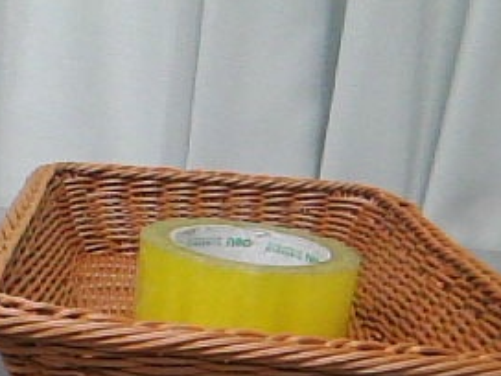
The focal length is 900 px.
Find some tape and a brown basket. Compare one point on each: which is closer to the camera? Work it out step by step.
Tape: at (210, 271), depth ≈ 41.0 cm
Brown basket: at (452, 360), depth ≈ 31.4 cm
Comparison: 31.4 < 41.0
Closer: brown basket
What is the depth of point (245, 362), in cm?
30.9
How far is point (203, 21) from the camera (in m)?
0.734
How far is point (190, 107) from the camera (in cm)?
75.8
